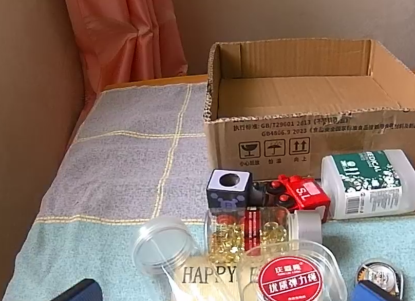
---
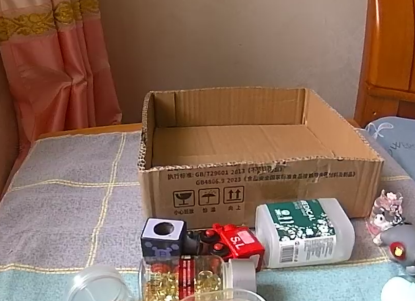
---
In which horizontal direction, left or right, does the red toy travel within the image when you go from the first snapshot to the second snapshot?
Left.
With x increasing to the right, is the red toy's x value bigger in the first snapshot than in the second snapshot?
Yes.
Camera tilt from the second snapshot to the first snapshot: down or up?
Down.
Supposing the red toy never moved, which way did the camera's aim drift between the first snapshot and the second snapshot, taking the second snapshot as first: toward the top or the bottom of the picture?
The bottom.
